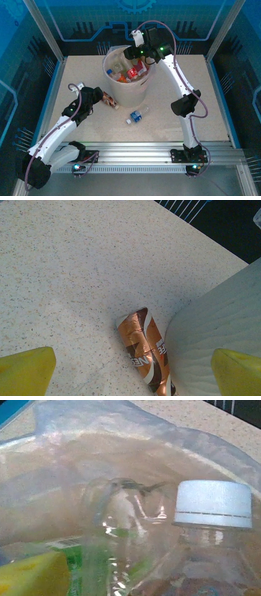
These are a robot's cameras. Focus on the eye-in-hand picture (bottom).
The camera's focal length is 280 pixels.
- Does the white-capped bottle near (210, 573) lie closer than 10 millimetres to the tips of the claw?
- No
- Do you need to move left to be aligned with the bag-lined bin near (77, 429)?
- Yes
- how far till the fingertips are even with the bag-lined bin near (77, 429)
- 76 millimetres
- What's the gripper-frame vertical offset between the gripper's line and the bag-lined bin near (77, 429)?
- 20 millimetres up
